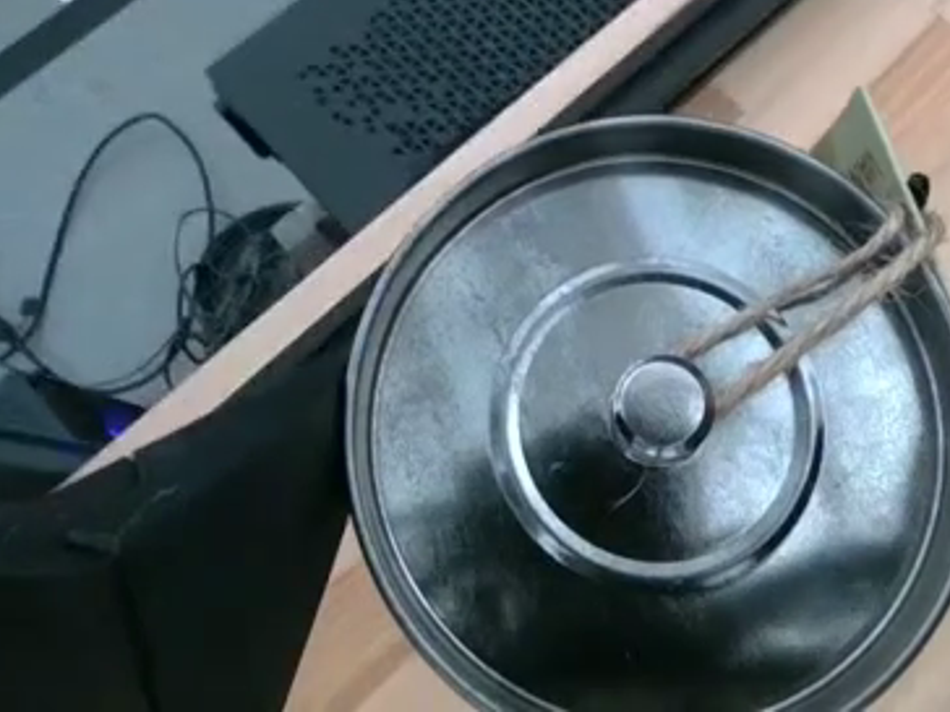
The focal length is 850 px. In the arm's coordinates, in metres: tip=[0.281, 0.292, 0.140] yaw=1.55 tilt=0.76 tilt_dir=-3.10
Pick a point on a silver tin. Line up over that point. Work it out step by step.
Silver tin: pixel (640, 554)
Going straight down, the gripper lands at: (664, 397)
Error right in the picture ≈ -0.004 m
Error up in the picture ≈ -0.019 m
Picture right, in the arm's axes = (cos(yaw), sin(yaw)) = (cos(1.55), sin(1.55)) = (0.021, 1.000)
Picture up, in the arm's axes = (-sin(yaw), cos(yaw)) = (-1.000, 0.021)
Move = error right · picture right + error up · picture up = -0.004 · (0.021, 1.000) + (-0.019) · (-1.000, 0.021) = (0.019, -0.004) m
Target = tip + move = (0.281, 0.292) + (0.019, -0.004) = (0.300, 0.288) m
Distance to move = √(0.019² + (-0.004)²) = 0.019 m
Lined up to begin with (within 0.02 m)? 0.019 < 0.02, so yes
